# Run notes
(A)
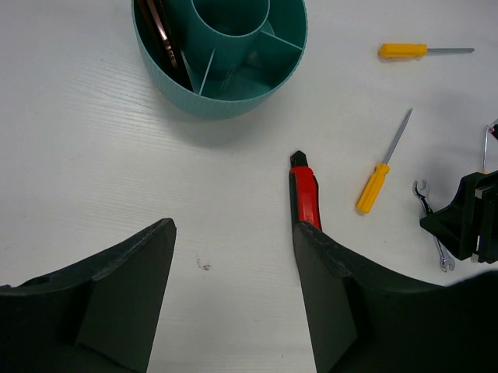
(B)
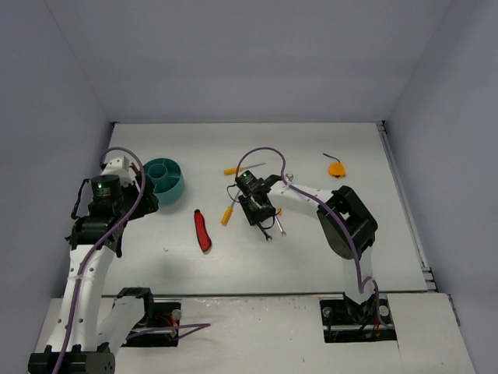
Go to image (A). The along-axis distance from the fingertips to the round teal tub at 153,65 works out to 14.7 centimeters.
